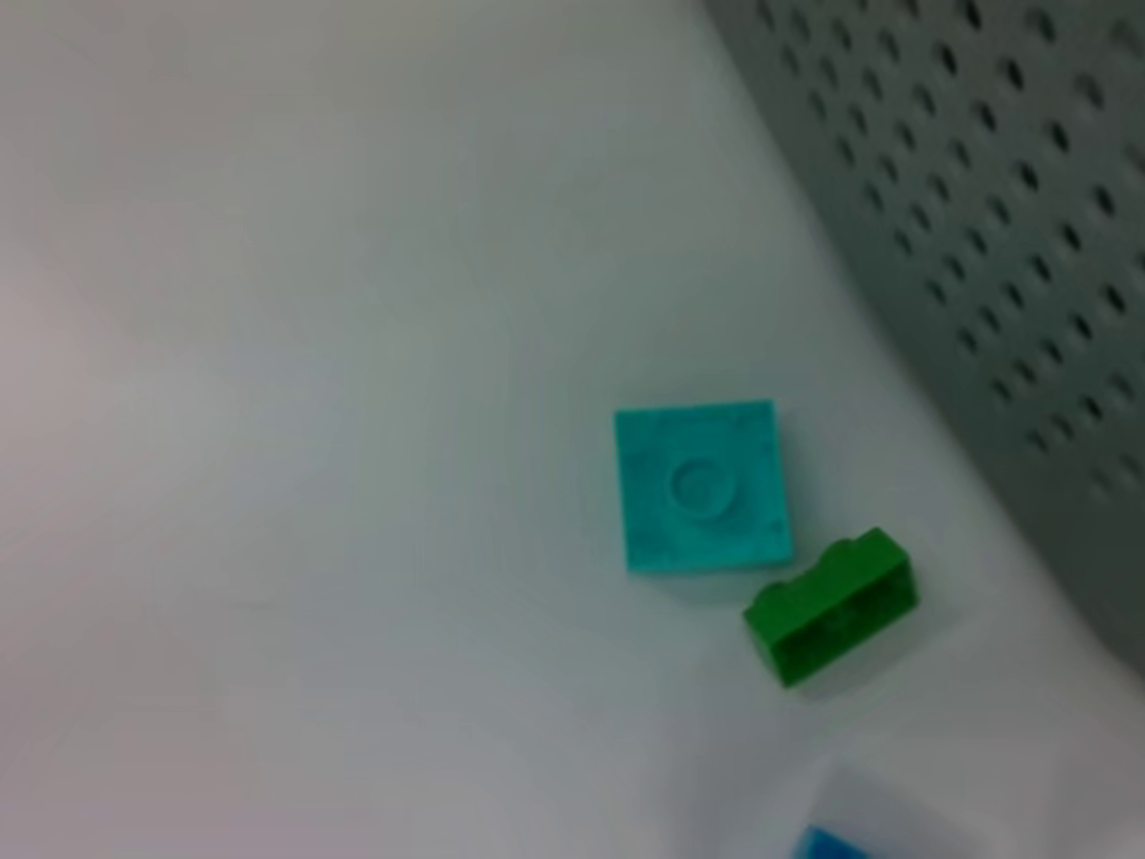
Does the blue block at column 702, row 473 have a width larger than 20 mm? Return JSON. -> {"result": true}
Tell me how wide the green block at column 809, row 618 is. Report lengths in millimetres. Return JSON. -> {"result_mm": 17}
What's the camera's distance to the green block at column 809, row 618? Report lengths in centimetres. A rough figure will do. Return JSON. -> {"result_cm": 20}
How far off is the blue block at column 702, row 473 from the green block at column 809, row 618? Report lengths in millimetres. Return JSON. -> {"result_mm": 34}
